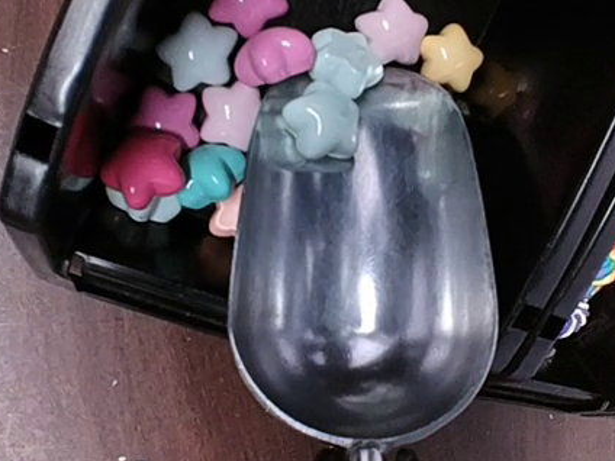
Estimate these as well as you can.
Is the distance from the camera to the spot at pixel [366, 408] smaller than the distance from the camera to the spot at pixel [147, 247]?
Yes.
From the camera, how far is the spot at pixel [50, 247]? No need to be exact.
4 in.
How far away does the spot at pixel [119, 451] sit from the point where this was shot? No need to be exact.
6 in.
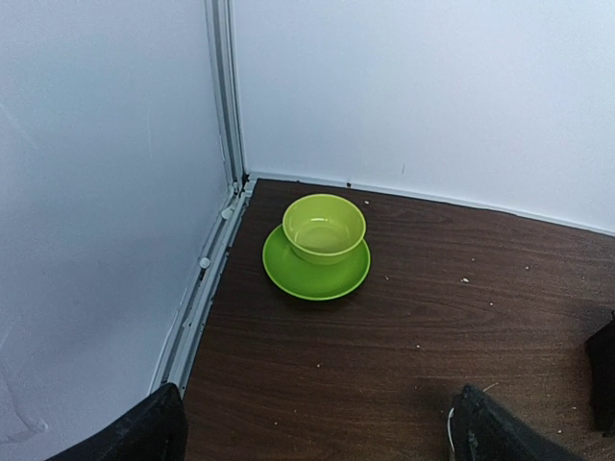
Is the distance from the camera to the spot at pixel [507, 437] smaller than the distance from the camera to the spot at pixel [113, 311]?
Yes.
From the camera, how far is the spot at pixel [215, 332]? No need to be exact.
15 in.
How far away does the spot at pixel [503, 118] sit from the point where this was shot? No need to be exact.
18 in.
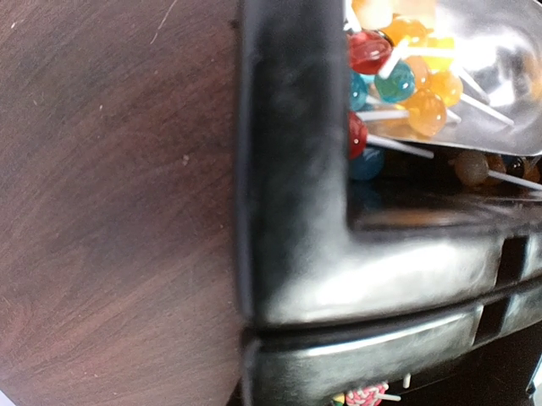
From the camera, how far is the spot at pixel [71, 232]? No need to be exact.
5 in.
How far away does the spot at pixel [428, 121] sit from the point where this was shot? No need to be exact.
3 in.
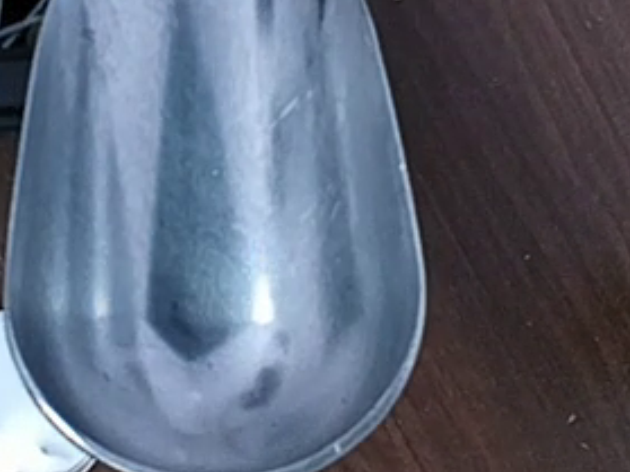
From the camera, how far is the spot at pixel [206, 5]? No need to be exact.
5 in.
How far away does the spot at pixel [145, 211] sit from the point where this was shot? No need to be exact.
5 in.
